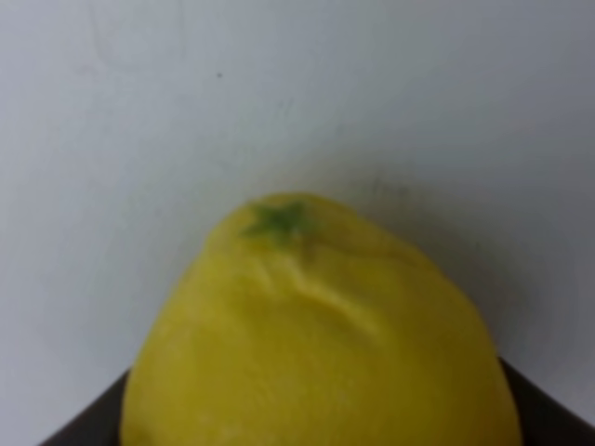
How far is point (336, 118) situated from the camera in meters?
0.118

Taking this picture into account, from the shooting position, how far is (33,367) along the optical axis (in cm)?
14.3

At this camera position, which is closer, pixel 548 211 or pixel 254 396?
pixel 254 396

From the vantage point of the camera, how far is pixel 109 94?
4.58 inches

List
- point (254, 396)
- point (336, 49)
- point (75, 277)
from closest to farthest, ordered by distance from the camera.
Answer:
point (254, 396) < point (336, 49) < point (75, 277)

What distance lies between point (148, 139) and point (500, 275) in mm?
86

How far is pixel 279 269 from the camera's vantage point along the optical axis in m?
0.085

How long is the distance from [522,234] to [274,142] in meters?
0.060

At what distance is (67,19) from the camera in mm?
111

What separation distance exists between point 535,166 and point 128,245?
9.2 cm

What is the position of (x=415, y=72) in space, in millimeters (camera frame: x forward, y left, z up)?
(114, -24, 31)

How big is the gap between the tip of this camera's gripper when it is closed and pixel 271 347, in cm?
4.6

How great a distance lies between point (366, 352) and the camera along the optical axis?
0.076m

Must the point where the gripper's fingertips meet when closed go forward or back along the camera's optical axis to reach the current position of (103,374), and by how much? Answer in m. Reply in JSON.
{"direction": "forward", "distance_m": 0.024}

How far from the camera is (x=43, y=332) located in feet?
0.455

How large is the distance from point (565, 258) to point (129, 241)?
0.101 m

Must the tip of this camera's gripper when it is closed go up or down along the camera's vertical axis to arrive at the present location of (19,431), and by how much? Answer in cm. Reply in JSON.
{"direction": "down", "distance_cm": 2.4}

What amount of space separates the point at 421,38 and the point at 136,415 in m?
0.086

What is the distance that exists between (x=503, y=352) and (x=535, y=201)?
41 millimetres

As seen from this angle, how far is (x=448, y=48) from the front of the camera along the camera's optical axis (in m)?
0.112

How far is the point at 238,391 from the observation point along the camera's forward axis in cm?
7.5

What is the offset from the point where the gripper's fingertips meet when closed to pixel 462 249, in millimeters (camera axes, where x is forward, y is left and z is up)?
(10, -34, 25)

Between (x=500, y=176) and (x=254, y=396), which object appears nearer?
(x=254, y=396)

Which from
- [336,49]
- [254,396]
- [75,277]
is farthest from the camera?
[75,277]

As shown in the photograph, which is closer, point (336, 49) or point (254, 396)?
point (254, 396)

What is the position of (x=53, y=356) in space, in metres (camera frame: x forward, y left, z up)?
(0.141, 0.061, -0.032)

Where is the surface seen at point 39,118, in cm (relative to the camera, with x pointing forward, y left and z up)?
(11.8, 5.4, 2.3)
